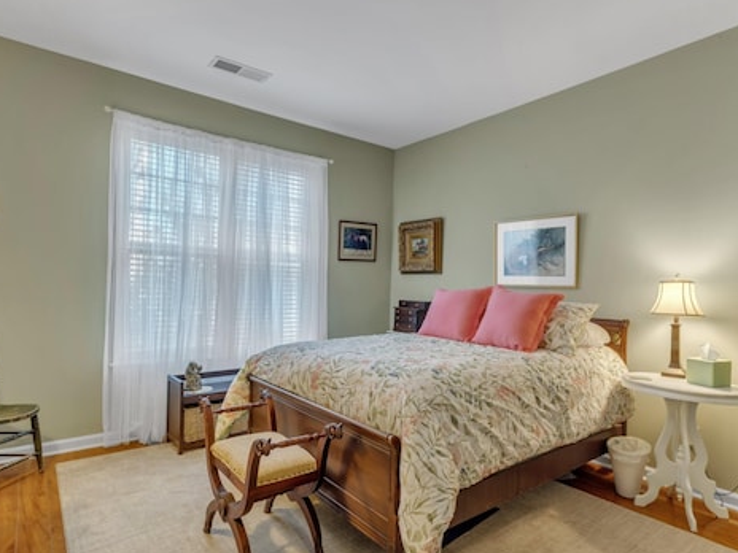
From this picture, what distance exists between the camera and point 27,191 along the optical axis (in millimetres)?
3086

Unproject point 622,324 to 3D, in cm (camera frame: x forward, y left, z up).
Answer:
(298, -175, -34)

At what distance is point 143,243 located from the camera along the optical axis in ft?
11.3

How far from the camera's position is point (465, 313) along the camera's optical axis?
3.27 meters

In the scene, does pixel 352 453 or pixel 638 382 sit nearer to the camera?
pixel 352 453

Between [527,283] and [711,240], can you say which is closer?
[711,240]

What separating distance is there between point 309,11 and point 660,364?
3.08 m

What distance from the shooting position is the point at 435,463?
67.1 inches

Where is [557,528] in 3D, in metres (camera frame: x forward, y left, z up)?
(2.21, -0.98, -1.30)

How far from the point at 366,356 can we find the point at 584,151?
2322 mm

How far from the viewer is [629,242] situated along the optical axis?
3.03m

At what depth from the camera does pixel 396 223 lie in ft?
16.4

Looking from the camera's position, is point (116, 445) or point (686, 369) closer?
point (686, 369)

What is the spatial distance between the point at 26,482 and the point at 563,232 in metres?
3.97

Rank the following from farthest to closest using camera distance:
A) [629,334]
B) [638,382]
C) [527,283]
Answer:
[527,283] > [629,334] > [638,382]

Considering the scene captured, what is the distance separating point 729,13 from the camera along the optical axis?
2.46 metres

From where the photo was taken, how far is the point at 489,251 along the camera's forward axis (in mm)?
3971

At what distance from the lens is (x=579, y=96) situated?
11.0ft

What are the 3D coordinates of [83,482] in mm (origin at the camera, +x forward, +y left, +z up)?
(2717, 1730, -1255)

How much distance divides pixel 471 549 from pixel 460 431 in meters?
0.65

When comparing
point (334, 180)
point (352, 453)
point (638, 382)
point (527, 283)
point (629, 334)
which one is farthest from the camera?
point (334, 180)

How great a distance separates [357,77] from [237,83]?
0.95 m

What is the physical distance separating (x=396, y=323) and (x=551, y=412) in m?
2.55
